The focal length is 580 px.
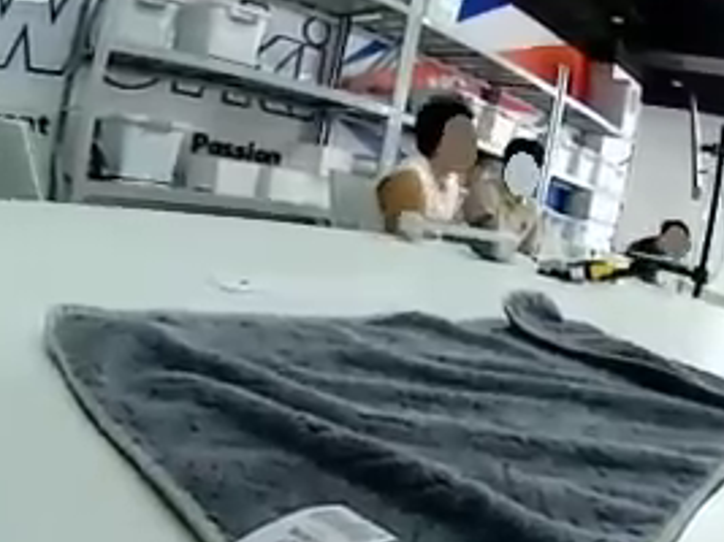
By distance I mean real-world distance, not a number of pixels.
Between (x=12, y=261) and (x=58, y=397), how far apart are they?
0.311 meters

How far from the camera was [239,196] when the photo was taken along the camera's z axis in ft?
7.904

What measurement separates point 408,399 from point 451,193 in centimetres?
196.6

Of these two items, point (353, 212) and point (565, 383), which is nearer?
point (565, 383)

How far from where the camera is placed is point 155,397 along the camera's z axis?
258 mm

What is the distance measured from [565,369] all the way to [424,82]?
3.349 meters

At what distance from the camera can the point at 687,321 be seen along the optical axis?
105.5 centimetres

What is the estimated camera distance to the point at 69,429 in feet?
0.735

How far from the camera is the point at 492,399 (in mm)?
350

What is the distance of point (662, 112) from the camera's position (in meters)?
5.443

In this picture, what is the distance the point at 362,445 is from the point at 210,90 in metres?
2.815

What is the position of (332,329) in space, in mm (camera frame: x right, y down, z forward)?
(-23, 45, 438)

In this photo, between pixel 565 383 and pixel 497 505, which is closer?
pixel 497 505

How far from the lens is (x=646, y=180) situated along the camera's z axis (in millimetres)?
5483

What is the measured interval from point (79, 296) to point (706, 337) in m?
0.970

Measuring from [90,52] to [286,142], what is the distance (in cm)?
122.0

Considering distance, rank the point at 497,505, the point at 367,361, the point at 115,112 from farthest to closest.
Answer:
1. the point at 115,112
2. the point at 367,361
3. the point at 497,505

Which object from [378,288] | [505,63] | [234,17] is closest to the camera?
[378,288]

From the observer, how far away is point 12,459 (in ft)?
0.614

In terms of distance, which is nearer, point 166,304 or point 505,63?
point 166,304

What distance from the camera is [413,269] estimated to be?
0.930m

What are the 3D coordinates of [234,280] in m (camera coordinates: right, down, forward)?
(-0.134, 0.009, 0.594)

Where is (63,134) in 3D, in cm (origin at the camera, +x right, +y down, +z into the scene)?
(-135.2, -64.6, 231.9)
